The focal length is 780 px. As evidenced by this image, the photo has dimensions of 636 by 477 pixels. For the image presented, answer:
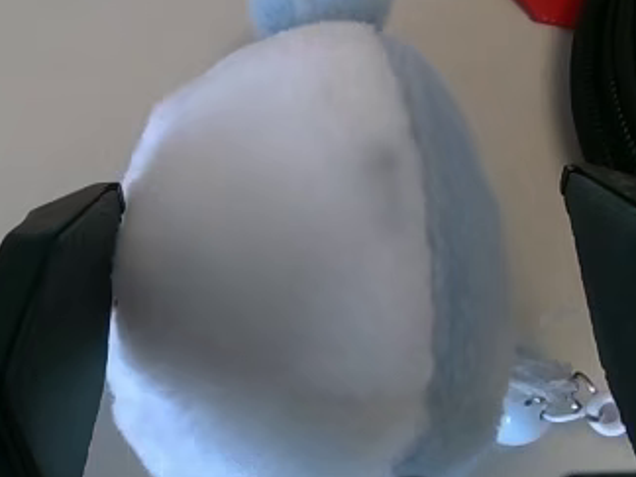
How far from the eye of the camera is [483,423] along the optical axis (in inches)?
5.06

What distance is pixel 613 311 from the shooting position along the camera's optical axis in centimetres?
10.9

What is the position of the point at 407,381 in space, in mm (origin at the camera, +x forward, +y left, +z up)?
(113, -13, -20)

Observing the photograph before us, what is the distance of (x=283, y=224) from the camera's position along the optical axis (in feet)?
0.380

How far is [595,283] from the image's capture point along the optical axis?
0.376 feet

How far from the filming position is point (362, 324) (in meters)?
0.114

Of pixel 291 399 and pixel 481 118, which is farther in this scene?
pixel 481 118

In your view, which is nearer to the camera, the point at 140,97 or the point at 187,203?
the point at 187,203

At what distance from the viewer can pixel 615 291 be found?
0.108 meters

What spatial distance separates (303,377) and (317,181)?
0.094 ft

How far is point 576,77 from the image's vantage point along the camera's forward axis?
0.626 ft

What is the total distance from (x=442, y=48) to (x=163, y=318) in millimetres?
110

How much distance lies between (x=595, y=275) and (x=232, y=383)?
0.055m

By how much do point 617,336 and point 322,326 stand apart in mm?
40

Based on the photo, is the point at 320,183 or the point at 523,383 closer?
the point at 320,183

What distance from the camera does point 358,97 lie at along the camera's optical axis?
11.9cm

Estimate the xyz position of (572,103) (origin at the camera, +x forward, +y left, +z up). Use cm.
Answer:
(19.1, -6.2, 3.3)

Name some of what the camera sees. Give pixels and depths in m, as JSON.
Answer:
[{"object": "grey-white plush charm", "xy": [301, 258], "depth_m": 0.115}]
